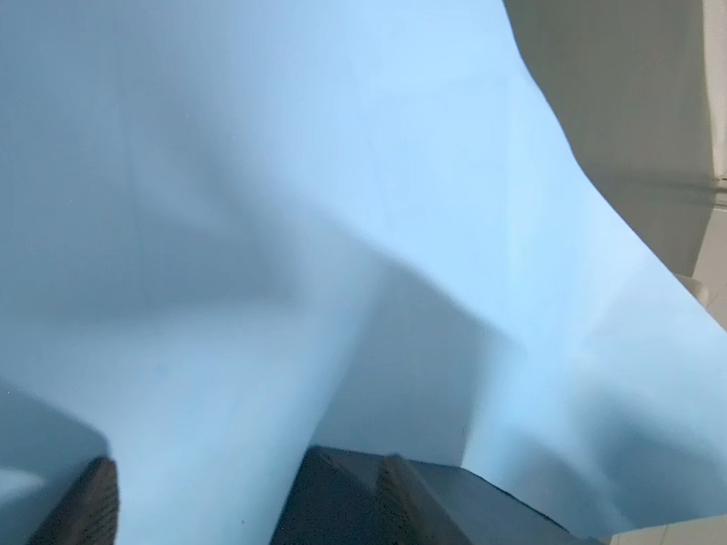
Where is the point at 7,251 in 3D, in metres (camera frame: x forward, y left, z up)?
(0.062, 0.057, 0.003)

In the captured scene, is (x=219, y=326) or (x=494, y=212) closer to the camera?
(x=219, y=326)

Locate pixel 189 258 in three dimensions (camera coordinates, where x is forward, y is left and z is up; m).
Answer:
(0.090, 0.037, 0.003)

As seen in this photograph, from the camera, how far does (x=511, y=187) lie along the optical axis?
0.629ft

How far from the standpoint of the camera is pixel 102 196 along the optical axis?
0.072 m

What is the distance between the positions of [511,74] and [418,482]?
0.449 ft

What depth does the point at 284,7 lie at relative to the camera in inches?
3.47

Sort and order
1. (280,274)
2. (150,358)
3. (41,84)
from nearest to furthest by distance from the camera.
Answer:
(41,84) < (150,358) < (280,274)

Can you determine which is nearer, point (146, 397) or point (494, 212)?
point (146, 397)

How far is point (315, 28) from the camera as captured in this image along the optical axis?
96mm

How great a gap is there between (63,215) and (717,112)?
0.694 meters

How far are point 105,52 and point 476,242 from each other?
141 millimetres

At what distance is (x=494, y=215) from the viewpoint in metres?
0.184

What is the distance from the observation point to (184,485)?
10.4cm

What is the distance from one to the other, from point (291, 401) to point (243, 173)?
2.48 inches

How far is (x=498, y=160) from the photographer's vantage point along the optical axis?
0.584 feet

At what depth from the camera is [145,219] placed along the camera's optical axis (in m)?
0.080

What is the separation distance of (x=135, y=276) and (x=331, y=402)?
0.252 feet

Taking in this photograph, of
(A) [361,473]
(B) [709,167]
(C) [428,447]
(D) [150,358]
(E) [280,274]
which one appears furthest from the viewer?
(B) [709,167]

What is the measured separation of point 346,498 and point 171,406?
5.4 centimetres

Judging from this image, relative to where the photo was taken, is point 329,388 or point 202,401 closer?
point 202,401

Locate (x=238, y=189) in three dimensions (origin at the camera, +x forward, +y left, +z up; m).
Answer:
(0.094, 0.027, 0.017)

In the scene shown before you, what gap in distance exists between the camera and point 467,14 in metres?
0.140
